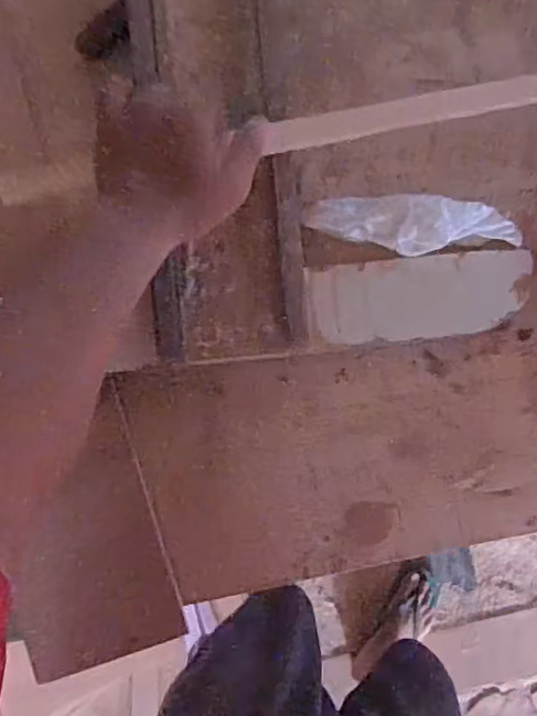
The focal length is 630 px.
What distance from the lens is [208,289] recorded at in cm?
53.6

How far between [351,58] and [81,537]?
0.489 meters

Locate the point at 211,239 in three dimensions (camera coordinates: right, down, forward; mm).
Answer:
(-42, -93, 533)

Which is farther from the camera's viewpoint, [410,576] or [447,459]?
[410,576]

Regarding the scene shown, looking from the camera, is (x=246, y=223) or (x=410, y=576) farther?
(x=410, y=576)

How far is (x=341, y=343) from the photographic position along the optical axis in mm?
545

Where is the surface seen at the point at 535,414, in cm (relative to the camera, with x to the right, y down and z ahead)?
(23.5, 5.1, 52.5)

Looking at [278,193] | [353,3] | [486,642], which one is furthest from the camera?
[486,642]

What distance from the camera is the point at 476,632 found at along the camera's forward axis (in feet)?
3.980

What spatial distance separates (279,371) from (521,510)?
0.802 ft

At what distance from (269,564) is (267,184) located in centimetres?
31.7

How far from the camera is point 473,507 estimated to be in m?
0.531

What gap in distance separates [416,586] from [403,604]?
4.3 centimetres

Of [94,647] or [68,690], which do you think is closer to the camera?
[94,647]

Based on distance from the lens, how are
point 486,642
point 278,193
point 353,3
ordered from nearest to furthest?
point 278,193
point 353,3
point 486,642

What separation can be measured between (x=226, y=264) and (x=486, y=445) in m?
0.271

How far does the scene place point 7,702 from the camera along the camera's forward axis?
1.181 metres

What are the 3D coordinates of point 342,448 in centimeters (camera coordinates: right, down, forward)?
(6.6, 8.2, 54.9)

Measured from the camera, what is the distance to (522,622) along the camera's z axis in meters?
1.215

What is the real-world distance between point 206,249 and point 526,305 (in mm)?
275

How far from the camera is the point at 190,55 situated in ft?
1.855

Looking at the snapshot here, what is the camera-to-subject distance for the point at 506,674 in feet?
3.936

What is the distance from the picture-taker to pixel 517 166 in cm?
56.6
